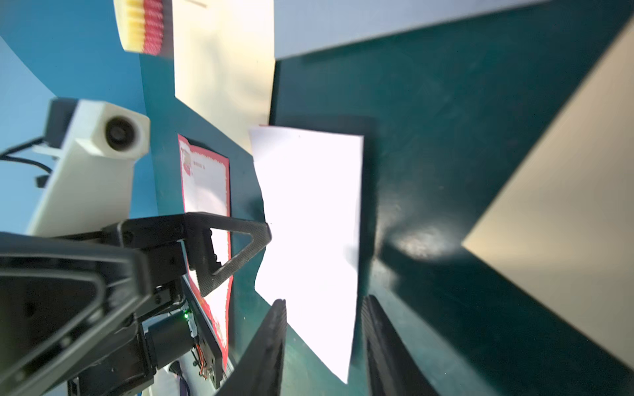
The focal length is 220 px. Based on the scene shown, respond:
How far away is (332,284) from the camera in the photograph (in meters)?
0.130

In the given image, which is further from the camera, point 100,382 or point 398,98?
point 100,382

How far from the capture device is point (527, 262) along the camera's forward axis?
6.9cm

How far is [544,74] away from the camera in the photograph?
0.061 m

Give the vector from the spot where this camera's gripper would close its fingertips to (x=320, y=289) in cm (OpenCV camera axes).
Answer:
(0.2, 0.9, 4.2)

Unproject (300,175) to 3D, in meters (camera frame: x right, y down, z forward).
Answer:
(-0.010, -0.007, 0.133)

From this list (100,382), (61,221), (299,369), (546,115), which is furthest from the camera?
(100,382)

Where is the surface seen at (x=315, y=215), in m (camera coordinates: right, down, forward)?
(-0.001, 0.015, 0.130)

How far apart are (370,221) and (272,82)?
0.336 ft

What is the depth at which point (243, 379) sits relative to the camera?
0.061 meters

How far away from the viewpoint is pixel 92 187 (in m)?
0.137

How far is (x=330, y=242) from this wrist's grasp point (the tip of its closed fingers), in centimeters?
3.7

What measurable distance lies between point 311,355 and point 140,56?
566 millimetres

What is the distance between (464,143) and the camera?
0.076 m

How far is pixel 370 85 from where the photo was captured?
0.097 meters

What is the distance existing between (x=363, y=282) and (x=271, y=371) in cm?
5.9

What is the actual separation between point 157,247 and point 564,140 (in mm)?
215

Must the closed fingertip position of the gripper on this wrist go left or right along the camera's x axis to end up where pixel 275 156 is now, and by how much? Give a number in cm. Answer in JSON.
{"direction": "left", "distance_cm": 2.8}

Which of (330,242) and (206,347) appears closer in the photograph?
(330,242)

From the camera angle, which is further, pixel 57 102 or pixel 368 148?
pixel 57 102

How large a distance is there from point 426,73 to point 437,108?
0.013 metres

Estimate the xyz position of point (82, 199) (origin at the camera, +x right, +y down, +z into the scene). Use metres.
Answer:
(-0.139, 0.007, 0.132)

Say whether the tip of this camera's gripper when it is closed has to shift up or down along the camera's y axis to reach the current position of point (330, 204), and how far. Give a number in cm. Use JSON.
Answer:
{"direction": "up", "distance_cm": 4.2}

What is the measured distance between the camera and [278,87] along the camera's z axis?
0.141 metres

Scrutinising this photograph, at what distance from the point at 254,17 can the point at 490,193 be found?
0.162m

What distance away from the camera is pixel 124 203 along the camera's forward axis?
15.3cm

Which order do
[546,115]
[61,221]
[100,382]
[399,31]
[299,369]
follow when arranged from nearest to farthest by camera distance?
[546,115], [399,31], [61,221], [299,369], [100,382]
